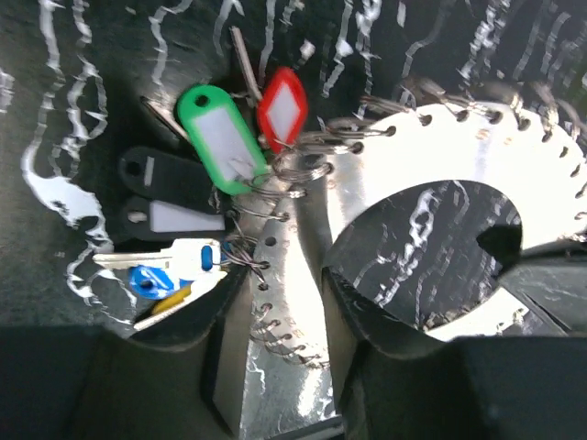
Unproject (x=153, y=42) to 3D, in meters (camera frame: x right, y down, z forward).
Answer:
(-0.053, -0.068, 0.134)

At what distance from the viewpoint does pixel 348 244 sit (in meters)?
0.23

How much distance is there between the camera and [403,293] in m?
0.28

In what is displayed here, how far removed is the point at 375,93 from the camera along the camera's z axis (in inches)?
7.67

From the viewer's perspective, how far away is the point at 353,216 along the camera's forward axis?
132mm

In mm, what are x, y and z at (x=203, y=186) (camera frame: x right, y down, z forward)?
(-40, -16, 156)

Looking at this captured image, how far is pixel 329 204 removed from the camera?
129 millimetres

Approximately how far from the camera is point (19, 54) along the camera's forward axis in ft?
0.38

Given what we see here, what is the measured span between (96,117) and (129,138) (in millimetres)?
14

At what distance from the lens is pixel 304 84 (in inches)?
6.74

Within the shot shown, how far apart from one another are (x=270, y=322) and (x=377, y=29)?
152 millimetres

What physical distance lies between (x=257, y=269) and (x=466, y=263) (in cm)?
24.3

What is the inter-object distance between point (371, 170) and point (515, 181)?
0.187 feet

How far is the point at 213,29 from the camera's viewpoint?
0.14m

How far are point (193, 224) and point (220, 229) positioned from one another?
0.042 feet

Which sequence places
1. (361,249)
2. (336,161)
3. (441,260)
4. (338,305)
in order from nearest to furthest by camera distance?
(338,305), (336,161), (361,249), (441,260)

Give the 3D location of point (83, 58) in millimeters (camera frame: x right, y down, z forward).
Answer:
(-75, -58, 125)

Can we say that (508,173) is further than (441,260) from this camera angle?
No

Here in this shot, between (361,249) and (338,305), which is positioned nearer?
(338,305)

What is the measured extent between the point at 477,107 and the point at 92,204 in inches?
5.86

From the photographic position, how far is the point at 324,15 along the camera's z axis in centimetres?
16.3

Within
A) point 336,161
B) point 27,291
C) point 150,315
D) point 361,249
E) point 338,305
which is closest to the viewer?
point 338,305

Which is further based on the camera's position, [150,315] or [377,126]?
[150,315]
